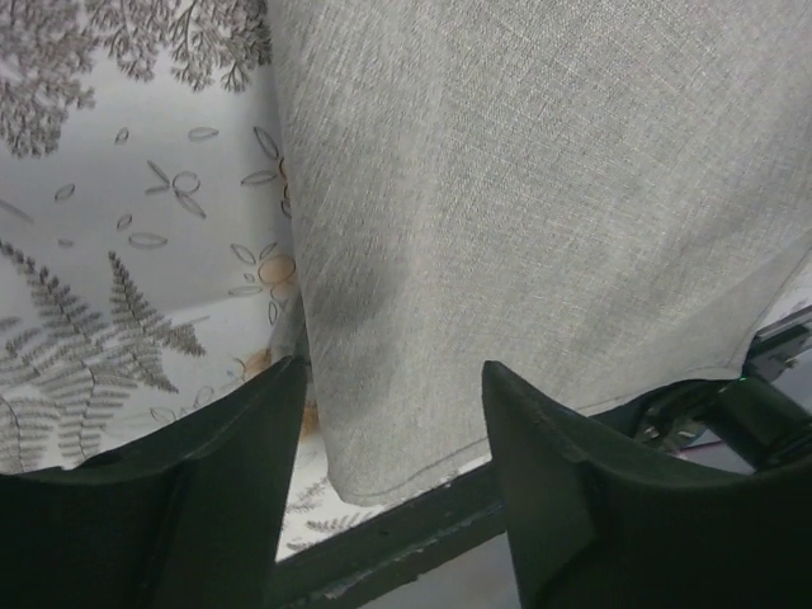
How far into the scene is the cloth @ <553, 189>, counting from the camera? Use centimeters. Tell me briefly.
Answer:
Estimated at 20.3 centimeters.
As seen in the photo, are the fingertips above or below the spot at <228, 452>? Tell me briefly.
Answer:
In the photo, the fingertips are above the spot at <228, 452>.
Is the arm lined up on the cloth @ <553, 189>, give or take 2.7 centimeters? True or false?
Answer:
False
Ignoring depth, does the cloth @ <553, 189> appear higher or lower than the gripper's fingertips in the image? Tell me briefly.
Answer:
The cloth @ <553, 189> is higher in the image.
